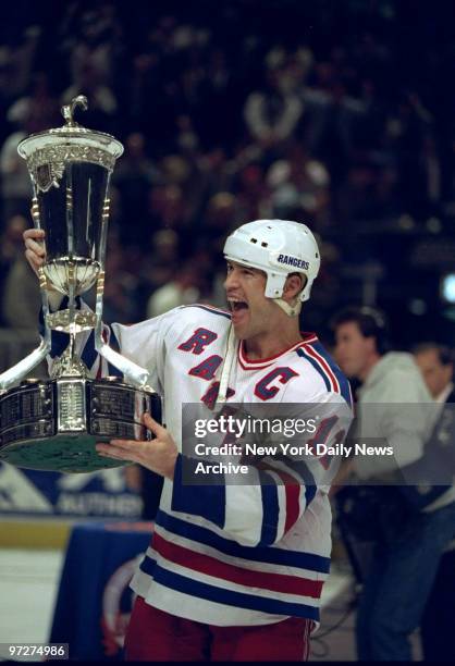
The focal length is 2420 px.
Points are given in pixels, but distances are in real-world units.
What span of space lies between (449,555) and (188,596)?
138 inches

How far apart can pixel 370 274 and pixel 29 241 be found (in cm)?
794

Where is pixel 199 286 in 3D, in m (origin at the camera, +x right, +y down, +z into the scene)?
(-0.16, -0.27, 14.20)

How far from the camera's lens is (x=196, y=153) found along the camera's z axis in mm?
14706

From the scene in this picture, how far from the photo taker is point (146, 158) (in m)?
14.7

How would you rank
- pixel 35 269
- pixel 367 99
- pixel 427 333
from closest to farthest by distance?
pixel 35 269, pixel 427 333, pixel 367 99

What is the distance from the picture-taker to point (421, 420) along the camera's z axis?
8.89m

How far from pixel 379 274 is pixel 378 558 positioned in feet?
16.1

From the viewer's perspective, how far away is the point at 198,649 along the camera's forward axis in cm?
603

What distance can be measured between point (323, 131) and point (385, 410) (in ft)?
20.7

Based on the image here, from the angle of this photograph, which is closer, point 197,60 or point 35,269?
point 35,269

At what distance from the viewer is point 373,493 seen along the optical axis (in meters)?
9.06

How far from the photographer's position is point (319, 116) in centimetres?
1476

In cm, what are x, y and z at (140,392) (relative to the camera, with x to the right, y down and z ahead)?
(-20, 14, 567)

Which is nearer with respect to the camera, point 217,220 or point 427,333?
point 427,333

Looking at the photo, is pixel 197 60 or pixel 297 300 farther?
pixel 197 60

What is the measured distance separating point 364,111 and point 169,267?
5.52ft

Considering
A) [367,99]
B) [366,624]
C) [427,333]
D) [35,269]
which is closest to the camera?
[35,269]

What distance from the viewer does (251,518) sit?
543 centimetres

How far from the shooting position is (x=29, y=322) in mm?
14772

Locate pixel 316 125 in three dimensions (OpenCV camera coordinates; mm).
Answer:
(547, -1279, 14917)

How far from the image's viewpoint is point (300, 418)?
19.1 ft

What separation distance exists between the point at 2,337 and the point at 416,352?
4225 millimetres
